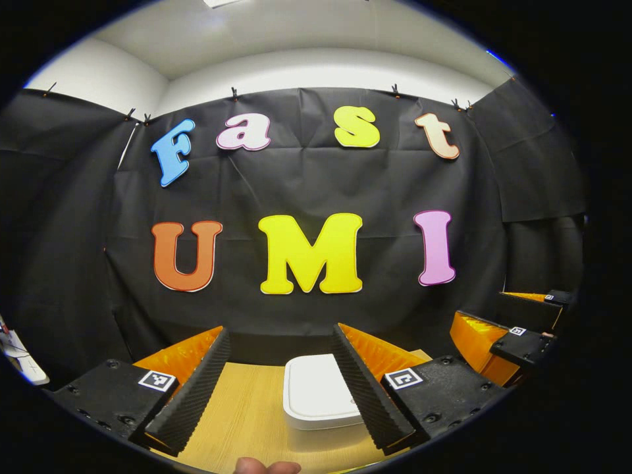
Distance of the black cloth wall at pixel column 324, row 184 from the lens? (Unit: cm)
Around 73.1 centimeters.
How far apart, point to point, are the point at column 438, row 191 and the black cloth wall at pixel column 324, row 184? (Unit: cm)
Somewhere around 45.3 centimeters.
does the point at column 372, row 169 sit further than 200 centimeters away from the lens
No
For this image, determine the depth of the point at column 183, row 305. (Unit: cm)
That's 61.3 centimeters.
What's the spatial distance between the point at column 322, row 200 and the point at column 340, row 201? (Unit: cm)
My estimate is 6.1 centimeters.
